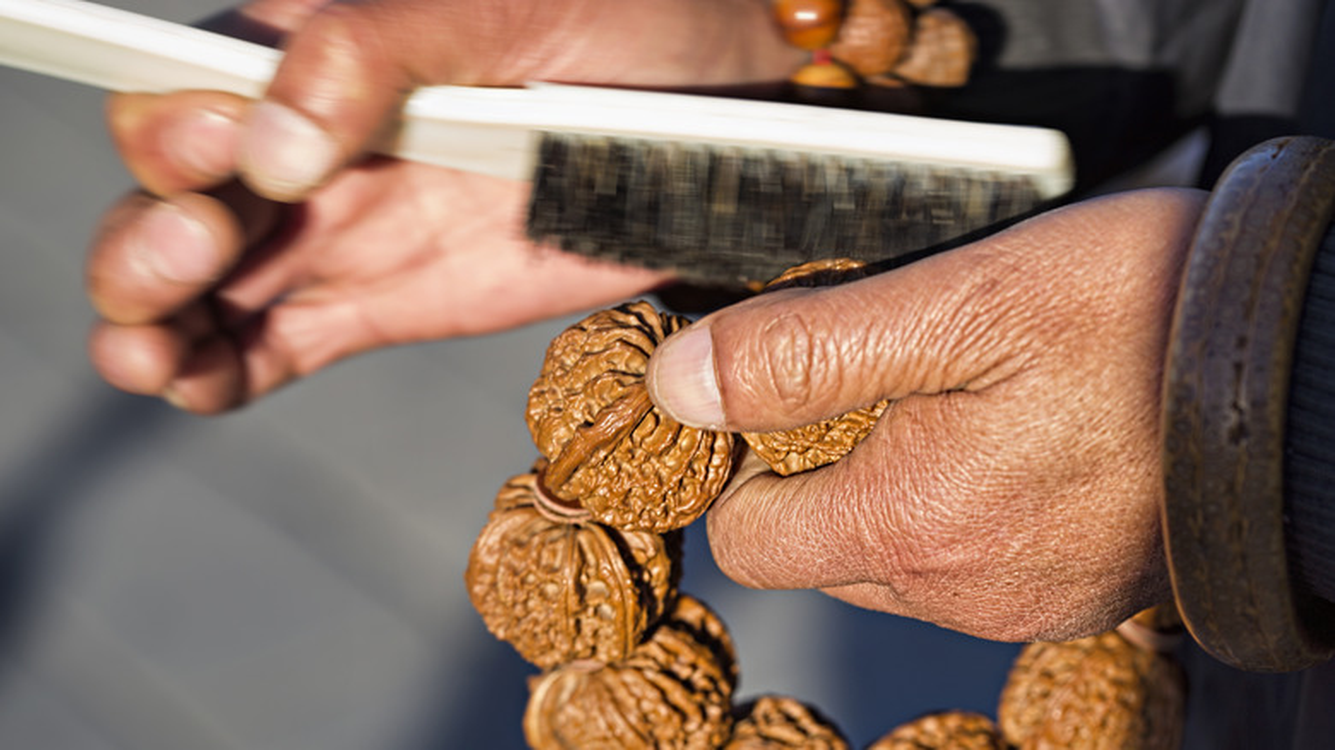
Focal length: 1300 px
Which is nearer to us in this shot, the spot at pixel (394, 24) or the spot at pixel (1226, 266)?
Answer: Going with the spot at pixel (1226, 266).
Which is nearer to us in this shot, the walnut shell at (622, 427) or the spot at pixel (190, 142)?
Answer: Going with the walnut shell at (622, 427).
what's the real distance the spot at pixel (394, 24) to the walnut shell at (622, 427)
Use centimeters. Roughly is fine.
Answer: approx 13 cm
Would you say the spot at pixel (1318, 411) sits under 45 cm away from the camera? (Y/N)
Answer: Y
